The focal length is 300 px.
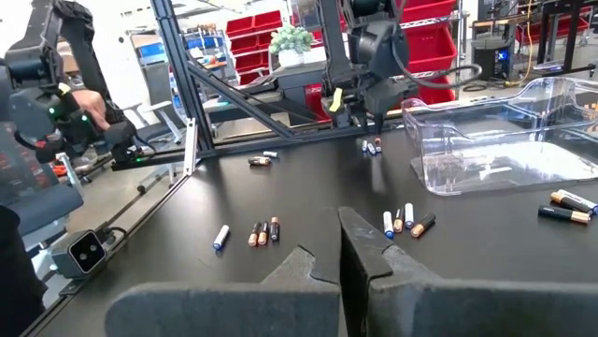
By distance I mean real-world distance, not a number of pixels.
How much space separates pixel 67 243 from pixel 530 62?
4.589 meters

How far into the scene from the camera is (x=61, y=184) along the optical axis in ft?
5.542

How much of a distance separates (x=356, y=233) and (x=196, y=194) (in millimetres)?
542

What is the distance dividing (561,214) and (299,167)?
0.407m

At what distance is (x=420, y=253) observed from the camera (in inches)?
12.81

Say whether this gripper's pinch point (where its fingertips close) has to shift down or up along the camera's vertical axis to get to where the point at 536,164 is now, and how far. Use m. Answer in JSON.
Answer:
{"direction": "up", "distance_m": 0.030}

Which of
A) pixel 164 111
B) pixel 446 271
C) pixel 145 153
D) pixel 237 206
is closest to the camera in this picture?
pixel 446 271

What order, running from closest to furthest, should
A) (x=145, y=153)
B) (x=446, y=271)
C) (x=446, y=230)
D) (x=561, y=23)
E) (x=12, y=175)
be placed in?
(x=446, y=271)
(x=446, y=230)
(x=145, y=153)
(x=12, y=175)
(x=561, y=23)

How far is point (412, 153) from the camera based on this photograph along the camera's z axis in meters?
0.573

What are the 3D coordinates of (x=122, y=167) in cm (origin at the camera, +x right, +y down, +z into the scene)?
(-47.0, -1.2, 78.5)

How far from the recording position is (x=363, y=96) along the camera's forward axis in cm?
54.1

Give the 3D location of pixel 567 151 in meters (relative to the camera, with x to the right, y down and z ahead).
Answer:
(0.410, -0.032, 0.467)

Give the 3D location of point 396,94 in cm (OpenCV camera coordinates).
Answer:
(15.3, -12.8, 49.9)

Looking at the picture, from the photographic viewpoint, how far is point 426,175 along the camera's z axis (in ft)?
1.498

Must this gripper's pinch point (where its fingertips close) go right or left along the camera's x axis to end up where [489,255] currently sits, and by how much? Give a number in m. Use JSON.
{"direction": "right", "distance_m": 0.178}

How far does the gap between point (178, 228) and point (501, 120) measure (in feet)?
2.120

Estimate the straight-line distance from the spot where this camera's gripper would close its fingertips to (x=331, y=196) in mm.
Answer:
370

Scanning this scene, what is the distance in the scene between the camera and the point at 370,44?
1.480ft

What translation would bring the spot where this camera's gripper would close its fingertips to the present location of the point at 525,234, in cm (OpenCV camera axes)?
(22.8, 4.9, 21.4)

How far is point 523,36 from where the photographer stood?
3.693 metres

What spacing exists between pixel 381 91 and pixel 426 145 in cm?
12.0

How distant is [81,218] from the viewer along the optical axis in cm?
246.0

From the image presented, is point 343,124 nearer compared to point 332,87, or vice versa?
point 332,87

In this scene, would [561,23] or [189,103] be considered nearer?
[189,103]

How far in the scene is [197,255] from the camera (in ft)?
1.296

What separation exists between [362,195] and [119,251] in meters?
0.367

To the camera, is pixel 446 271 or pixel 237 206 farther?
pixel 237 206
